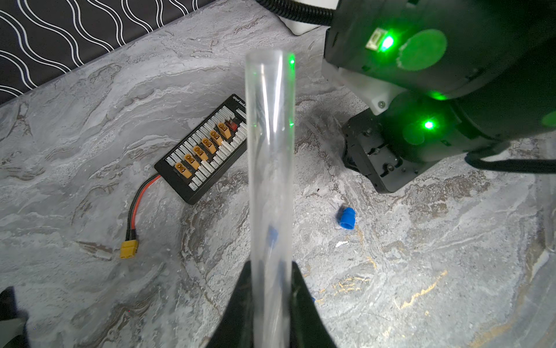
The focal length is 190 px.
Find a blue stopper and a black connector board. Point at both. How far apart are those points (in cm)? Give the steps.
Blue stopper: pixel (348, 215), depth ≈ 22.5 cm
Black connector board: pixel (192, 167), depth ≈ 24.2 cm
Difference across the image ≈ 19.5 cm
Depth difference = 24.2 - 22.5 = 1.7 cm
Total distance = √(difference across the image² + depth difference²) = √(19.5² + 1.7²) = 19.6 cm
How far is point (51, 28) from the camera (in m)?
0.314
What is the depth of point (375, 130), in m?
0.168
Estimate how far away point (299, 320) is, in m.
0.068
